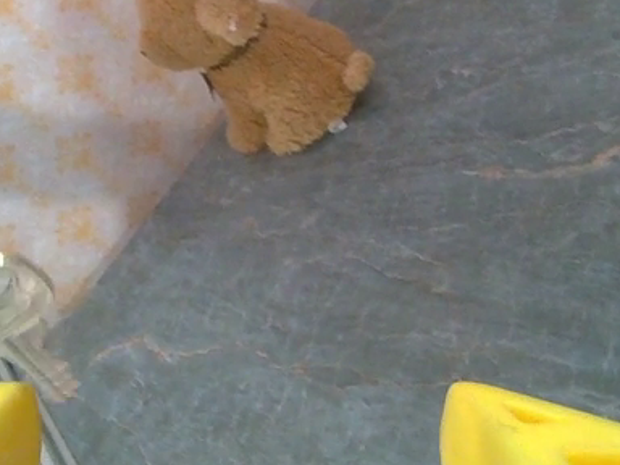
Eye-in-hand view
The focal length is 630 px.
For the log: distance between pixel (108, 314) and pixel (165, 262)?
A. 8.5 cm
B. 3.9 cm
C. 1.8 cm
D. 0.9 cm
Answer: A.
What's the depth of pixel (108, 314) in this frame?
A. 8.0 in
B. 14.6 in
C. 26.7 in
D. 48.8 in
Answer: C.
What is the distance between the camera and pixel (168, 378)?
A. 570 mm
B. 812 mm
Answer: A.
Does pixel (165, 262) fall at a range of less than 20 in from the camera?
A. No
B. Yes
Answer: A.
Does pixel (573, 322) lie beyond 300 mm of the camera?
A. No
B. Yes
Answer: B.
